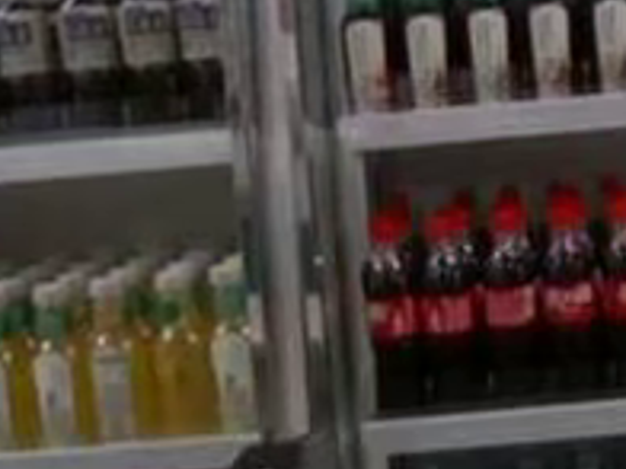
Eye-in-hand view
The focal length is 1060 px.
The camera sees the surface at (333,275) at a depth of 1.26m.
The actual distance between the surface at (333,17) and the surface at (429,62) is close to 0.12m.
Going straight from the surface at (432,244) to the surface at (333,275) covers 0.12m.
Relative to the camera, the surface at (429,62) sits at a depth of 1.25m.
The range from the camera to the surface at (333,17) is 1.26m.
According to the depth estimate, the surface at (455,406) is 1.24m from the camera.
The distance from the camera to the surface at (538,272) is 1.23m.
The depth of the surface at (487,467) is 1.41m.
